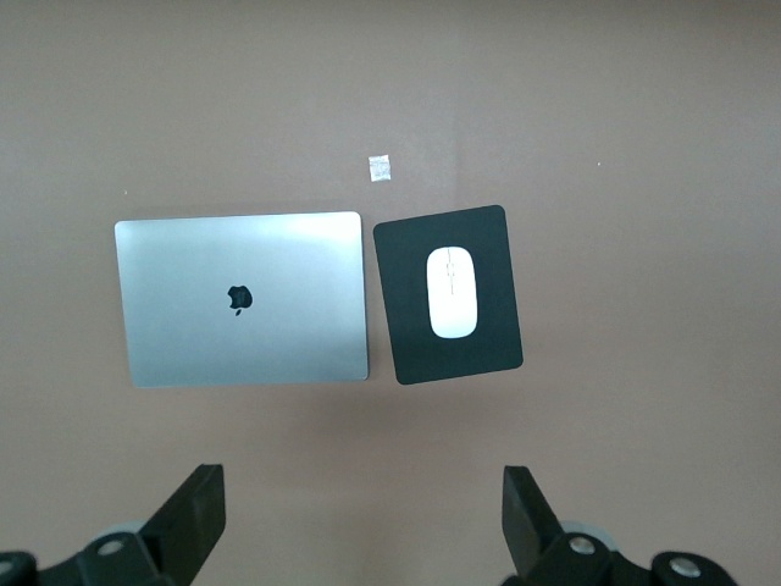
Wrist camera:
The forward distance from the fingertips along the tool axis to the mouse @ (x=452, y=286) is 43.3 cm.
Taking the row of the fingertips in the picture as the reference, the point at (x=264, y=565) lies below it.
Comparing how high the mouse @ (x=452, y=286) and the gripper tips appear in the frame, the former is higher.
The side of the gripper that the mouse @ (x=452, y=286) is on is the right.
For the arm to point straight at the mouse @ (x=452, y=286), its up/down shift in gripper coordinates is 4.0 cm up.
